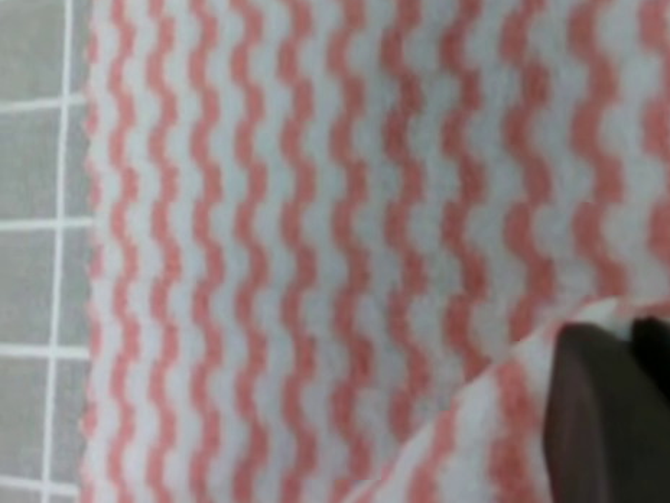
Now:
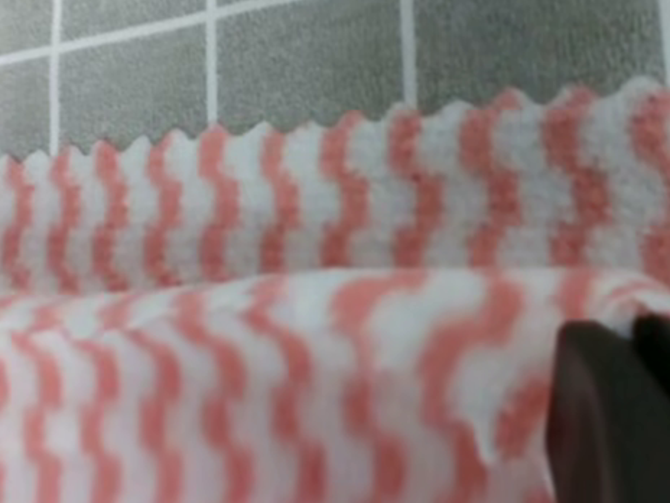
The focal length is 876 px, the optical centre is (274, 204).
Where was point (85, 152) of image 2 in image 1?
out of view
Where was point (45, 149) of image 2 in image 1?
out of view
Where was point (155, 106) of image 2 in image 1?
out of view
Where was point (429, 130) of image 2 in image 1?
out of view
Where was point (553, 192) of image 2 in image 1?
out of view
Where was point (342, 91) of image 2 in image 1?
out of view
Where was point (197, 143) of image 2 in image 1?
out of view
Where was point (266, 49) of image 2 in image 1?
out of view
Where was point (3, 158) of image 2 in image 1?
out of view
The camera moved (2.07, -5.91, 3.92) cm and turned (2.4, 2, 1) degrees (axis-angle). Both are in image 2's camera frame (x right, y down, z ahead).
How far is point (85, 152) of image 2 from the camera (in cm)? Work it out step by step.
Match in image 1: out of view, so can't triangulate
Depth ≈ 21.4 cm
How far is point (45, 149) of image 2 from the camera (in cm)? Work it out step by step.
Match in image 1: out of view, so can't triangulate
Depth ≈ 22.0 cm
